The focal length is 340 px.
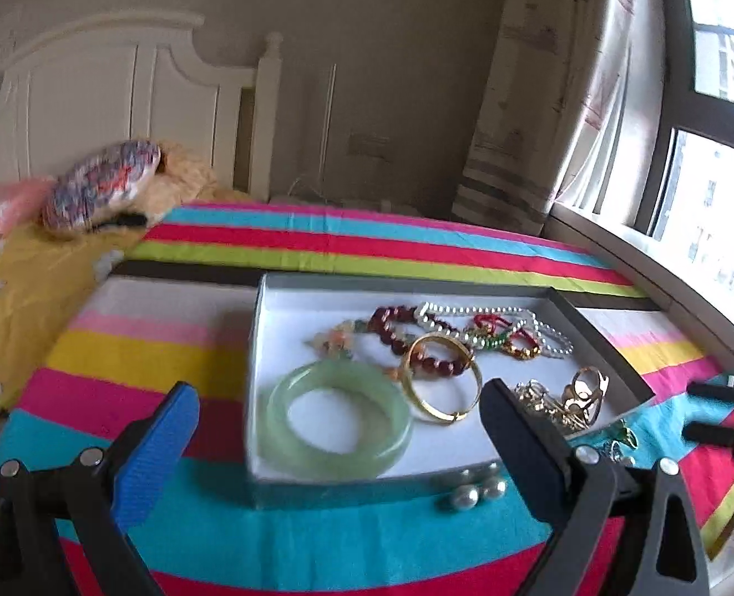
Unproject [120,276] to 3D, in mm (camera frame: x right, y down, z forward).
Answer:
(-237, -20, 270)

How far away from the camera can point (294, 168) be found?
3.483ft

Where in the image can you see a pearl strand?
[480,312]

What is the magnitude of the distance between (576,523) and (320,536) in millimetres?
118

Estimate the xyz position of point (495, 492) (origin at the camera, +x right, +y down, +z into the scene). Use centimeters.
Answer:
(6.9, 10.1, 14.9)

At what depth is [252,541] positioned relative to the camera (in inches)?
4.58

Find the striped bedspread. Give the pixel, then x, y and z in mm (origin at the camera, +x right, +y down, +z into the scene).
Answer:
(340, 544), at (-9, 110, 124)

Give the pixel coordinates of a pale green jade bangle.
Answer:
(337, 426)

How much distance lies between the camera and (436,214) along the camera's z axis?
1.244 meters

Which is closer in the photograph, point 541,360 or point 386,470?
point 386,470

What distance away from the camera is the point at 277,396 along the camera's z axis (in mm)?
169

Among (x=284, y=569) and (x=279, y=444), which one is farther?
(x=279, y=444)

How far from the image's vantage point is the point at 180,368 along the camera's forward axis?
0.195 m

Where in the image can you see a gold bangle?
(444, 378)

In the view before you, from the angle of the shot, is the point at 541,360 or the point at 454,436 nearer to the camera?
the point at 454,436

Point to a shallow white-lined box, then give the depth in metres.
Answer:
[284,306], 0.264 metres

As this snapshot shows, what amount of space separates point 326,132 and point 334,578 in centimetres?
109.8

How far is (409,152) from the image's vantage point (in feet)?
3.639

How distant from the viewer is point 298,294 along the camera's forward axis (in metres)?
0.265

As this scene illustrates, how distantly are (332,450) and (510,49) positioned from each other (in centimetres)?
110.3

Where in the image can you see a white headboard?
(118, 101)

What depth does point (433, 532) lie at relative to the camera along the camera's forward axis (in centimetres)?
13.4

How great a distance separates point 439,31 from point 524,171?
588mm
